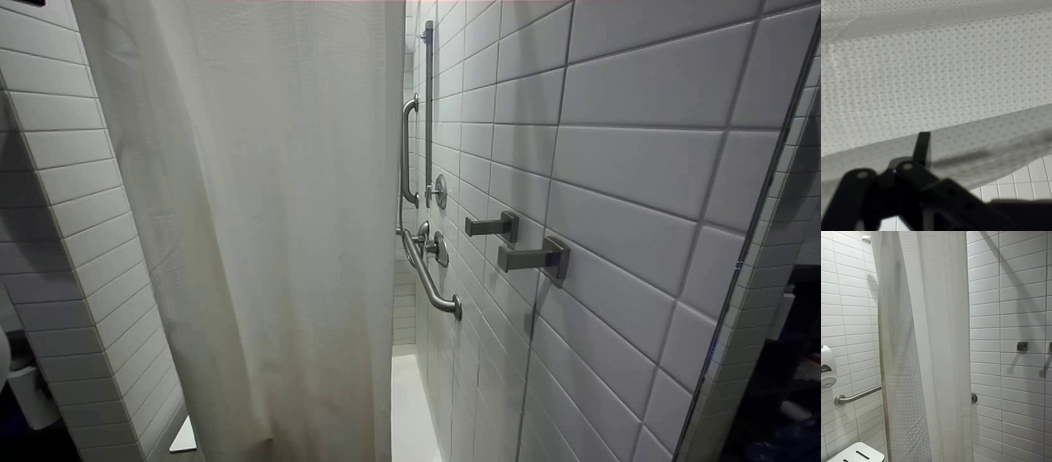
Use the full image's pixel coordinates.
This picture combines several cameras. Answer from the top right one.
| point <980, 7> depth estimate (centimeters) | 35 |
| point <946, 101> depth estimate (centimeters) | 30 |
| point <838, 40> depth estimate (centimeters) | 29 |
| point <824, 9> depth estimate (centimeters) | 39 |
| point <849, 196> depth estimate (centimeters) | 9 |
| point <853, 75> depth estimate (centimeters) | 29 |
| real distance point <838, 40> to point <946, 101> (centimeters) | 14 |
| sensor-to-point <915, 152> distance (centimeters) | 13 |
